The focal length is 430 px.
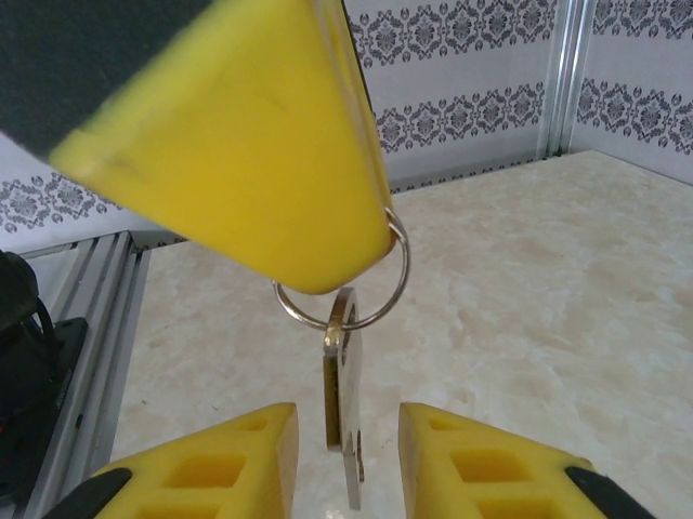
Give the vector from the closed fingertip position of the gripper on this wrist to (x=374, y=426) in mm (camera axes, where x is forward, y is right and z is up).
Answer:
(213, 19, -82)

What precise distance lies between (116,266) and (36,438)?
26.4 centimetres

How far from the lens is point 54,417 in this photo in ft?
1.12

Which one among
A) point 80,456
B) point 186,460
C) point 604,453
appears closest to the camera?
point 186,460

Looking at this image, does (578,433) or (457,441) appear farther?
(578,433)

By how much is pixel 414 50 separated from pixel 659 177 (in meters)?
0.39

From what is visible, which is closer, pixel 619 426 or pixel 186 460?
pixel 186 460

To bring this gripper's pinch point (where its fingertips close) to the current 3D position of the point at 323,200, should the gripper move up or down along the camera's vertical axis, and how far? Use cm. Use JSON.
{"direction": "up", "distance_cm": 4.3}

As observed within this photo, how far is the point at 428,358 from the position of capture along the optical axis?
35.6cm

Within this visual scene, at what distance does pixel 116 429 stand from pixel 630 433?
1.224ft

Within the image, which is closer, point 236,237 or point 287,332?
point 236,237

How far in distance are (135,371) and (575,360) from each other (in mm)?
375

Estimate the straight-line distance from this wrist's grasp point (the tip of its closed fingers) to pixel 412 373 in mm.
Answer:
262

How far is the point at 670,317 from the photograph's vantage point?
1.193ft

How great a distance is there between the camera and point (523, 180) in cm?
63.0

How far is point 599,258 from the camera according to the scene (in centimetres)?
44.6

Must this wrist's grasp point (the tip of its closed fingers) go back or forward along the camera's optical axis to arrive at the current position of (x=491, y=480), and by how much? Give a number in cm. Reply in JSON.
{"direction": "back", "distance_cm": 2.0}

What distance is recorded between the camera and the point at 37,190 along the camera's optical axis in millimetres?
570

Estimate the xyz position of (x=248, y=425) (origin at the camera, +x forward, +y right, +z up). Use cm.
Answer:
(8.0, -1.8, -3.0)

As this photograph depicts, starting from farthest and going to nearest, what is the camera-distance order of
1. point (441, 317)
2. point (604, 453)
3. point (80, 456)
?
point (441, 317) > point (80, 456) > point (604, 453)

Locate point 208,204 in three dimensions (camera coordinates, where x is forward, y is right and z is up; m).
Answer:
(0.051, -0.017, 0.007)

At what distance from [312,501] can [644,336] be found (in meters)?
0.29

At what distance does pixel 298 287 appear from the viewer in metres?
0.06

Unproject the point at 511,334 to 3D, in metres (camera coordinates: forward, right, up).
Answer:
(0.369, 0.143, -0.061)

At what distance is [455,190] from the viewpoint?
24.54 inches

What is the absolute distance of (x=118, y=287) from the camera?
0.51m

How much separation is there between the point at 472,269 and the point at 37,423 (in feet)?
1.36
